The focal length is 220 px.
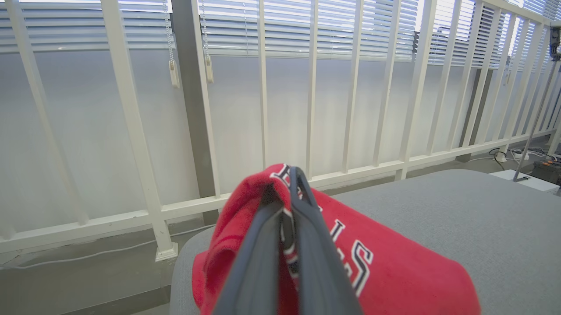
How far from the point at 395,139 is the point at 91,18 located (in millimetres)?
1345

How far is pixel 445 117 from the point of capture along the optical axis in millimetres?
1258

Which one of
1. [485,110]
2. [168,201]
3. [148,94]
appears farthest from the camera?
[485,110]

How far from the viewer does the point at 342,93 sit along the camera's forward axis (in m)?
1.098

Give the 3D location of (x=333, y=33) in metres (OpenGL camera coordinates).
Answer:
(0.211, 0.484, -0.830)

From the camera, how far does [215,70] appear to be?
0.868m

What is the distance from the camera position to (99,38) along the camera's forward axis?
1.947ft

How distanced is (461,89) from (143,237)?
1767 mm

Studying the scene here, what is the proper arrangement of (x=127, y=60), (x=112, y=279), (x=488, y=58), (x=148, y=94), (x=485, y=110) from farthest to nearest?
(x=485, y=110) → (x=488, y=58) → (x=148, y=94) → (x=112, y=279) → (x=127, y=60)

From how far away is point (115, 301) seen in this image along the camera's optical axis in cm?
59.3

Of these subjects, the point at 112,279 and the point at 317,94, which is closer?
the point at 112,279

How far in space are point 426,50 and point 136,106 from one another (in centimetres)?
120.5

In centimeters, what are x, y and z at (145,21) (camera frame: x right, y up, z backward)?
(-40.2, 40.6, -62.4)

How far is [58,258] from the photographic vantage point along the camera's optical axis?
735 millimetres

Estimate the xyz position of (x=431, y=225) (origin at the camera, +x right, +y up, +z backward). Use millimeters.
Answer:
(323, -147, -450)

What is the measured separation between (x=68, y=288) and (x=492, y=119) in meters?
2.379

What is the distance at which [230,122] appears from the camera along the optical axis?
96.5 cm

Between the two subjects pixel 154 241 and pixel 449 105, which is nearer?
pixel 154 241

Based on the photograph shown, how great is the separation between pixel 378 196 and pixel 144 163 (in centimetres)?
68.9

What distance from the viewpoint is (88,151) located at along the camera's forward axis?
0.788 metres

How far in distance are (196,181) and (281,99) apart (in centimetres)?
55.0

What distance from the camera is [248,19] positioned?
720 mm

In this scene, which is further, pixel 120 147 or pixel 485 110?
pixel 485 110
